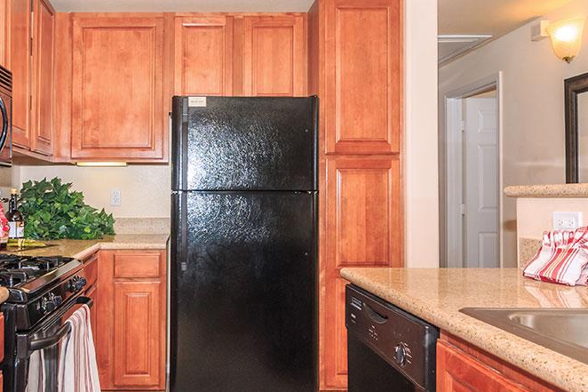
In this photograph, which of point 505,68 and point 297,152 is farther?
point 505,68

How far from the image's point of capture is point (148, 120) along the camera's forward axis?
10.4ft

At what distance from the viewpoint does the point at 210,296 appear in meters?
2.68

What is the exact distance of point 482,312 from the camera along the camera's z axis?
114 cm

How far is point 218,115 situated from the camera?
275 centimetres

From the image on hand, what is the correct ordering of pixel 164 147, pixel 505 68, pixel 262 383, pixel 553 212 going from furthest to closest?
1. pixel 505 68
2. pixel 164 147
3. pixel 262 383
4. pixel 553 212

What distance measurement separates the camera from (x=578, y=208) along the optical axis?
1708mm

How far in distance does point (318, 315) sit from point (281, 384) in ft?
1.38

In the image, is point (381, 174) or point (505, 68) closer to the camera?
point (381, 174)

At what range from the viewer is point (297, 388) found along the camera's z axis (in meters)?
2.71

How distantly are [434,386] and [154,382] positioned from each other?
2.04m

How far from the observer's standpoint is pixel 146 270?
9.23 feet

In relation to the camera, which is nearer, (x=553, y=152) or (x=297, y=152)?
(x=297, y=152)

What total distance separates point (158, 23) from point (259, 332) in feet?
6.31

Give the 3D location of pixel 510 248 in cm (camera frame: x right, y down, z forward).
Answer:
(156, 40, 399)

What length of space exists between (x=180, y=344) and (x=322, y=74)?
167 cm

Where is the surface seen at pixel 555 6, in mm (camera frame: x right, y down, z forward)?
(1651, -1192, 3671)

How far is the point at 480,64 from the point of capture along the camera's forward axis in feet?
14.8

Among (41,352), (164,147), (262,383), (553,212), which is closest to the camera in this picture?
(41,352)

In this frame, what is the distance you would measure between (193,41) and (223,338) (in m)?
1.77

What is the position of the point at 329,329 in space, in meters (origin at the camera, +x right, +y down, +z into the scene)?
(0.19, 0.75, 2.93)

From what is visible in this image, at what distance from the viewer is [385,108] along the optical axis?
3.05 metres

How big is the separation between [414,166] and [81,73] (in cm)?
202
